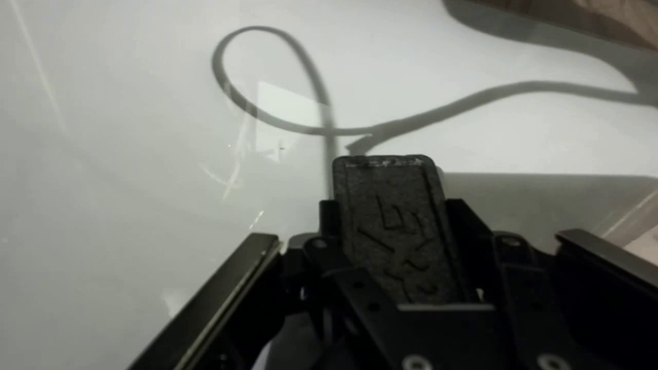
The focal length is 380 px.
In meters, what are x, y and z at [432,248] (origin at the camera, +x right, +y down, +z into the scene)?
(0.040, 0.024, 0.144)

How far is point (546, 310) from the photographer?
87 millimetres

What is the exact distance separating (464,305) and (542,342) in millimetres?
25

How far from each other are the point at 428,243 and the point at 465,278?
0.018m

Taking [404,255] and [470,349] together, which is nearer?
[470,349]

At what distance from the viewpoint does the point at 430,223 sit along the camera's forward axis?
15.1 cm

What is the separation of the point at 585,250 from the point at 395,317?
0.074 metres

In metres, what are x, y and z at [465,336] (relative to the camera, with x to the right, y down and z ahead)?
(0.032, 0.035, 0.087)

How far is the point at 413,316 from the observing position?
0.304 ft

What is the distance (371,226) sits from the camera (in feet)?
0.491

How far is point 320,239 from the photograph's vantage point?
0.124 metres

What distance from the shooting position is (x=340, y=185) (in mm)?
163

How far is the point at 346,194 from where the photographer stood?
0.524ft

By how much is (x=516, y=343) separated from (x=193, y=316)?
71mm

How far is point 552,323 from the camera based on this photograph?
82 millimetres

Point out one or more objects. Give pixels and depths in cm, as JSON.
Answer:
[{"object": "dark grey felt eraser", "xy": [385, 179], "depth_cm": 16.6}]

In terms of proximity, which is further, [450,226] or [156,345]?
[450,226]
